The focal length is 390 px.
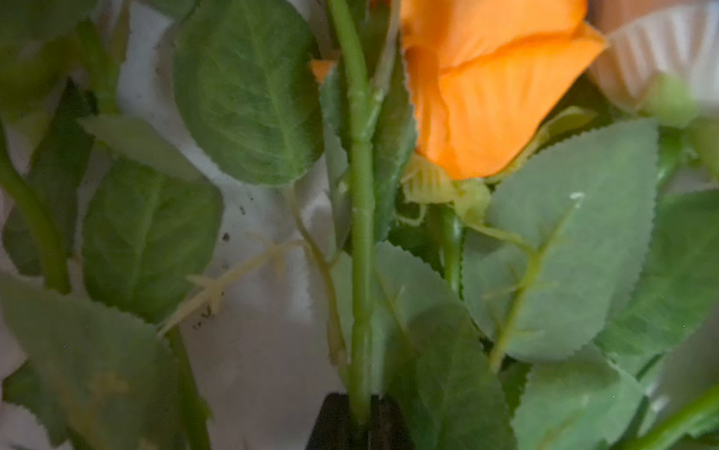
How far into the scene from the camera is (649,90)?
3.46 inches

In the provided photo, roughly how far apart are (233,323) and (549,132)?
9.8 centimetres

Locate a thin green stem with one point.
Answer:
(359, 216)

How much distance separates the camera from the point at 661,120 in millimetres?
91

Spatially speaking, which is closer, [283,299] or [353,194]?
[353,194]

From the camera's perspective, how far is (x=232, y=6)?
0.303ft

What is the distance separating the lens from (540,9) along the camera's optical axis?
7.1cm

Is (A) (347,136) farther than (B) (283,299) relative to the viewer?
No

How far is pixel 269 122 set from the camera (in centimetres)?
9.3

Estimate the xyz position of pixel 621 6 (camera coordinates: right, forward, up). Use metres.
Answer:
(0.057, 0.083, 0.045)

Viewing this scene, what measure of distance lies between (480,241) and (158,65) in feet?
0.334

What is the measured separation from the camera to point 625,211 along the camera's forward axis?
9.1cm

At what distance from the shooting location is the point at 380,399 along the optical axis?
9.3cm

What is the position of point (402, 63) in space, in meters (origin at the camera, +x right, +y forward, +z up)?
(0.009, 0.081, 0.032)

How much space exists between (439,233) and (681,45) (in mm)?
63

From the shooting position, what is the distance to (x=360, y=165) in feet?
0.282

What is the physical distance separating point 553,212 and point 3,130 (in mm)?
128

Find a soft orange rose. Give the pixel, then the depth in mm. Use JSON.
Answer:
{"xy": [493, 24], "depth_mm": 71}

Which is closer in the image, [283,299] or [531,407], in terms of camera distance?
[531,407]
